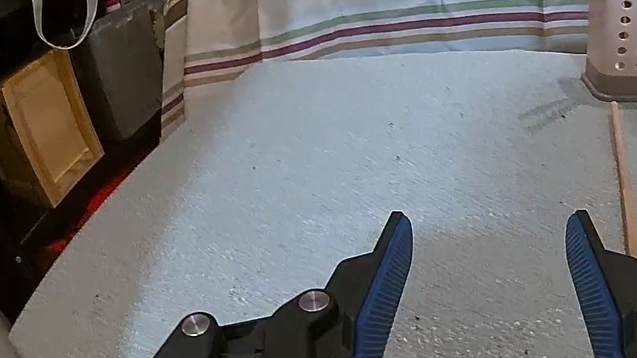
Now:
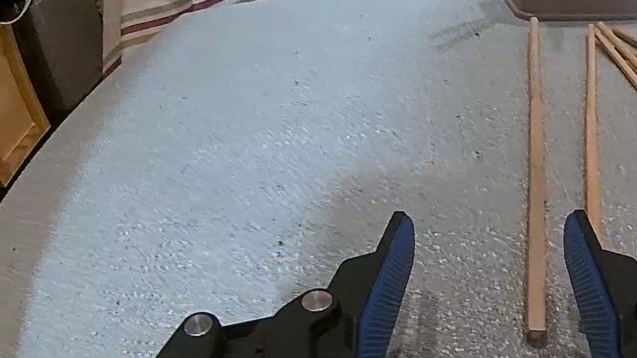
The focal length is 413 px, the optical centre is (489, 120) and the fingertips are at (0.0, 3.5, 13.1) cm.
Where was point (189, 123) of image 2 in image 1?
[291, 189]
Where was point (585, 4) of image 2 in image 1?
out of view
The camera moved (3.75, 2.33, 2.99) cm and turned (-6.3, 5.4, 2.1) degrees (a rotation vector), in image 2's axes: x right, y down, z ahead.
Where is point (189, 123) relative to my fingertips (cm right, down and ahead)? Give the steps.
In image 1: (291, 189)
Lens distortion: too large to triangulate
Estimated depth ≈ 21.9 cm
Right of the camera ≈ -19.8 cm
Down from the camera ≈ 0.2 cm
Offset = (right, down, depth) - fingertips = (-19.8, 0.2, 21.9) - (0.0, 3.5, 13.1) = (-19.8, -3.3, 8.8) cm
If I closed now, would that point be between the fingertips? no
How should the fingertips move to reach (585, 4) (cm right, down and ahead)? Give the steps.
In image 1: out of view, so can't triangulate
Estimated depth ≈ 34.0 cm
Right of the camera ≈ 8.3 cm
Down from the camera ≈ -10.0 cm
Offset = (right, down, depth) - fingertips = (8.3, -10.0, 34.0) - (0.0, 3.5, 13.1) = (8.3, -13.5, 20.9) cm
If I closed now, would that point be between the fingertips? no
